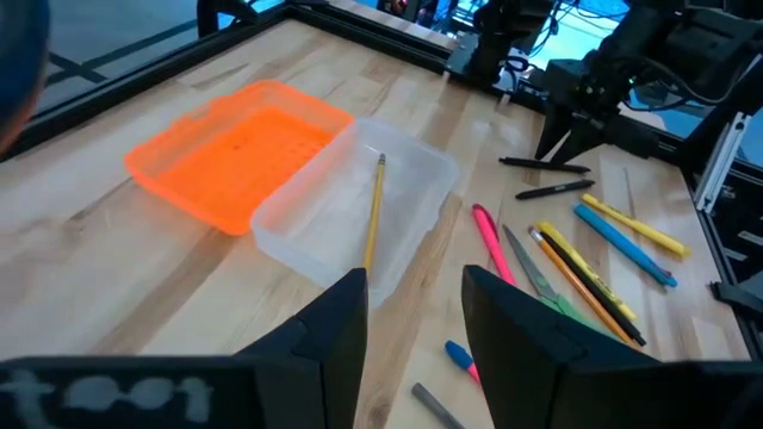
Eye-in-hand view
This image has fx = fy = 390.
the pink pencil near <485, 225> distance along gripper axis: 29.4 cm
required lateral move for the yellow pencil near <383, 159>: left
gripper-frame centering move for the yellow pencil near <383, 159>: left 1.3 cm, down 3.5 cm
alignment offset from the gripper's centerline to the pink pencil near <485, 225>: right 9.8 cm, down 9.4 cm
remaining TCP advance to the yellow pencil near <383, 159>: 36.0 cm
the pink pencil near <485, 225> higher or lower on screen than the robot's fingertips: higher
